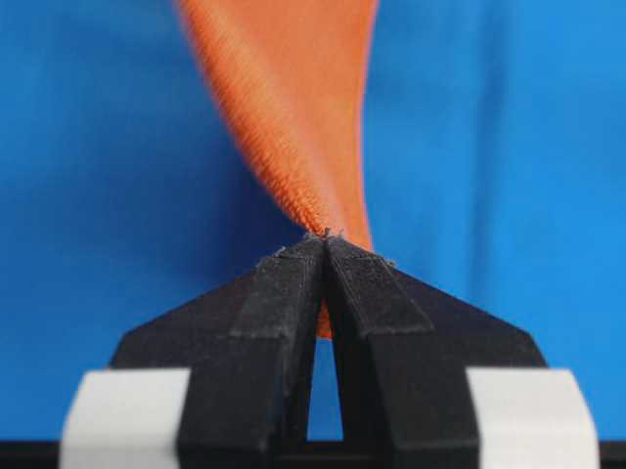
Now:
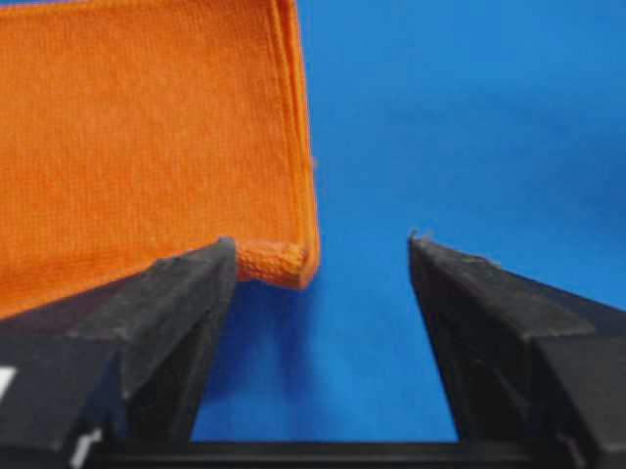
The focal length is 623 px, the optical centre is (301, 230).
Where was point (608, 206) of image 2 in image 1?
out of view
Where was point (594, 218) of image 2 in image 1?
out of view
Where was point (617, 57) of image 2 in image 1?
out of view
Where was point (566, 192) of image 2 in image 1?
out of view
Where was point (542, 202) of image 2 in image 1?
out of view
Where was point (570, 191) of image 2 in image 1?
out of view
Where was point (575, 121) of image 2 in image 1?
out of view
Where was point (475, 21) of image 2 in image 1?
out of view
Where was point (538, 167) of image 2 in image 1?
out of view
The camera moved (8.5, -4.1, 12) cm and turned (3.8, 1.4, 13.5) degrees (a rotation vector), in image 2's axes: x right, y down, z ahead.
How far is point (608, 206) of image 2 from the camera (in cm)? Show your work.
Match in image 1: out of view, so can't triangulate
Depth ~ 23.5 cm
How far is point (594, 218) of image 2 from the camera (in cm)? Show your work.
Match in image 1: out of view, so can't triangulate
Depth ~ 23.4 cm
